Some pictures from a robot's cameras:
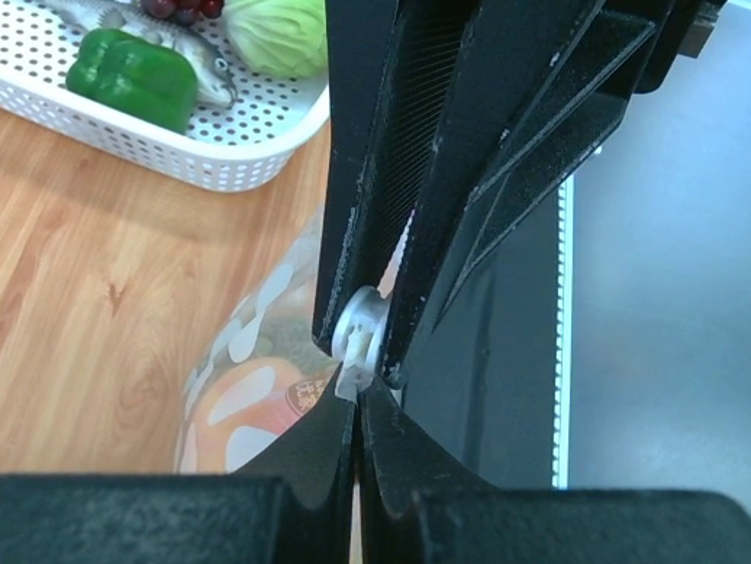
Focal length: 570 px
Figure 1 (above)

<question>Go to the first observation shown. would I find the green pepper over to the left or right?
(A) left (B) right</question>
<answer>A</answer>
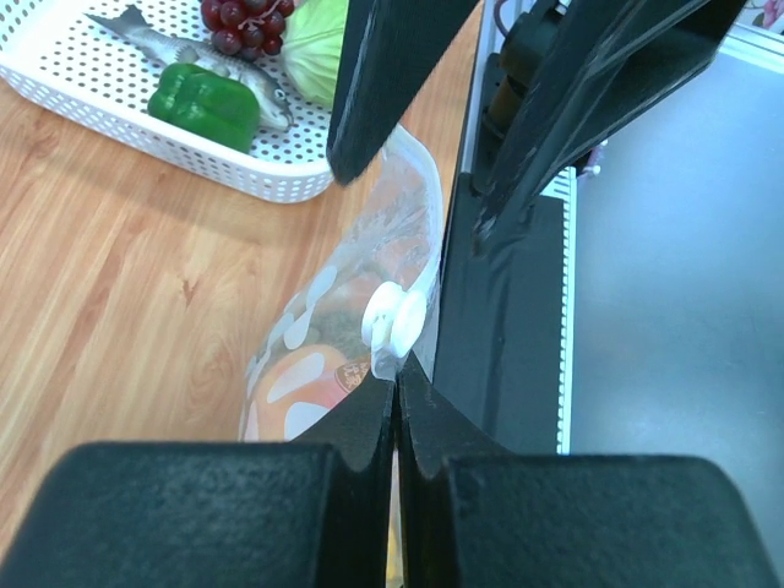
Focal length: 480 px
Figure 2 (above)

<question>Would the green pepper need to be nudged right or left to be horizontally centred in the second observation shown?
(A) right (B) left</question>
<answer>A</answer>
